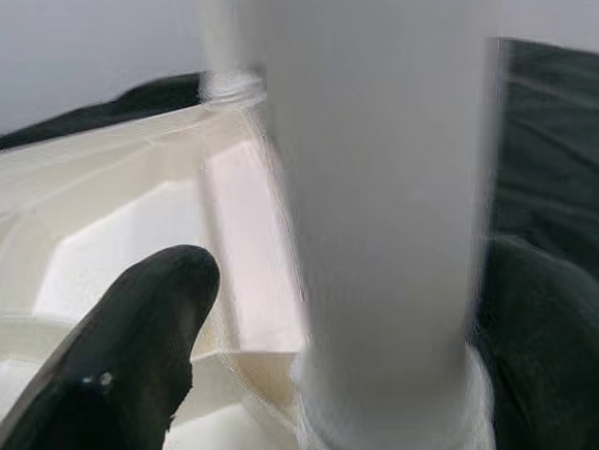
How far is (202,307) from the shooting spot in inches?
3.43

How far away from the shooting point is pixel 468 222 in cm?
6.2

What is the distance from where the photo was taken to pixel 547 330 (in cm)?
6.7

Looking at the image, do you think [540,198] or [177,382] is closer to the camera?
[177,382]

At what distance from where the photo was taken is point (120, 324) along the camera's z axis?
0.06m

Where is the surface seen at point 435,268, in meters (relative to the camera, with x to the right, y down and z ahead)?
(0.020, 0.007, 0.063)

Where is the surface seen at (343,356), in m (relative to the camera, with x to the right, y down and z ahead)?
(0.007, 0.022, 0.071)

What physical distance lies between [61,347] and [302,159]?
0.149 ft

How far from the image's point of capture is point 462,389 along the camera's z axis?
7.6 centimetres

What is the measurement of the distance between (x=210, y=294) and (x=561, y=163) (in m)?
0.21

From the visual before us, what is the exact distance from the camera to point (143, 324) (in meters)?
0.07

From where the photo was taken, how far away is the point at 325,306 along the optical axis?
2.68 inches

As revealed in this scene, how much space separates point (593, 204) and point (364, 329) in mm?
177

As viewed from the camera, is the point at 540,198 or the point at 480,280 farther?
the point at 540,198

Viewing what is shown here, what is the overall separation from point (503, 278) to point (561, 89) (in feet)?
0.98

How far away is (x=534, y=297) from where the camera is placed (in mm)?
70

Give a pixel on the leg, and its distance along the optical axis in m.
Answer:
[383, 178], 0.057 m
